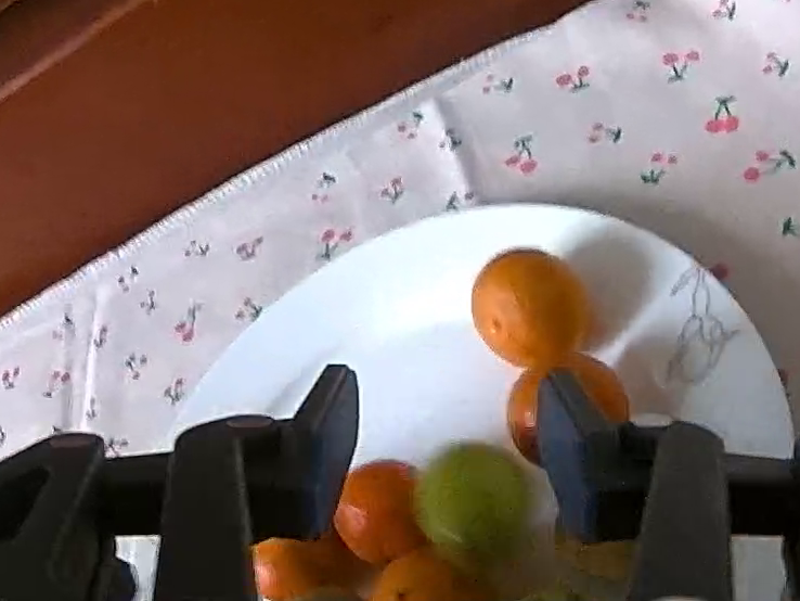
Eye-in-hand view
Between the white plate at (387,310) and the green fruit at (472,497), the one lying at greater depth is the white plate.
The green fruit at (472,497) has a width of 1.1 in.
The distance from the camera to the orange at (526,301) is 8.5 in.
